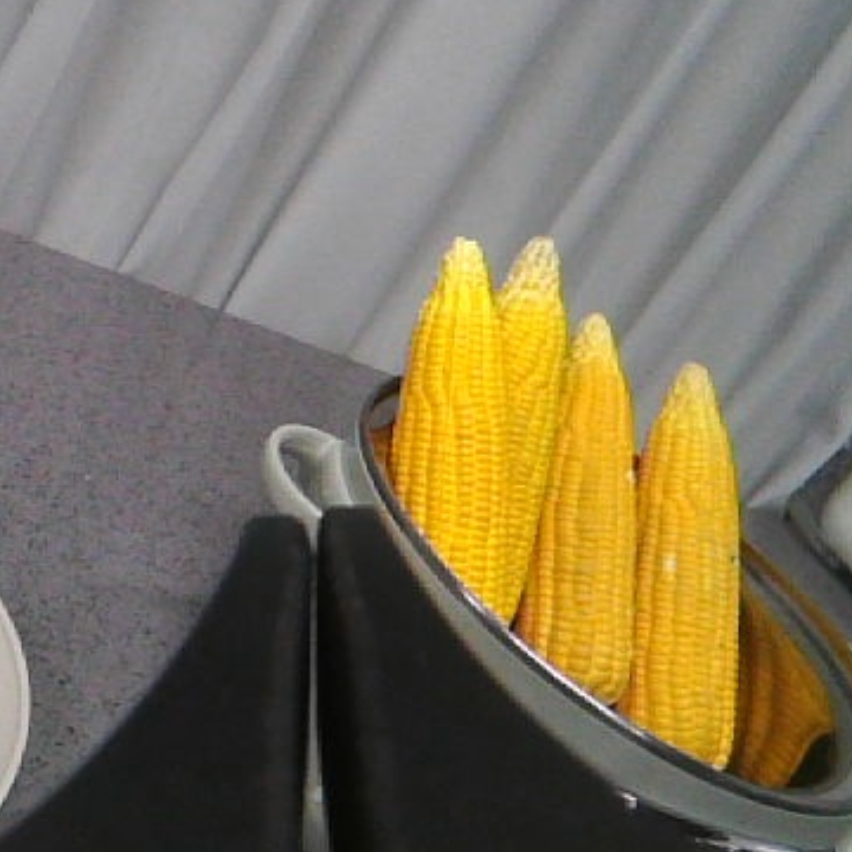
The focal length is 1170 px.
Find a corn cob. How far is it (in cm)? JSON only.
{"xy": [680, 696], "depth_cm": 48.5}
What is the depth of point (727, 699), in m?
0.491
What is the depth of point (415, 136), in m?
0.808
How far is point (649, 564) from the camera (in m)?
0.510
